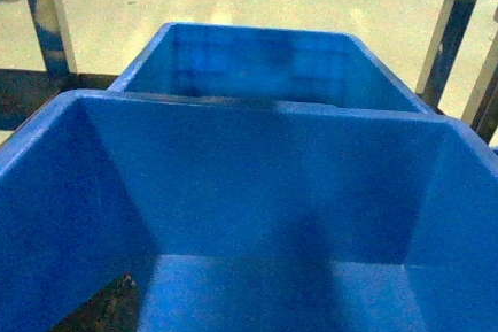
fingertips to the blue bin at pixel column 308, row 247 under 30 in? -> Yes
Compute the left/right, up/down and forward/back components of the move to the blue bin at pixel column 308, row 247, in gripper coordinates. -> Right by 0.2 in; down by 8.8 in; forward by 12.3 in
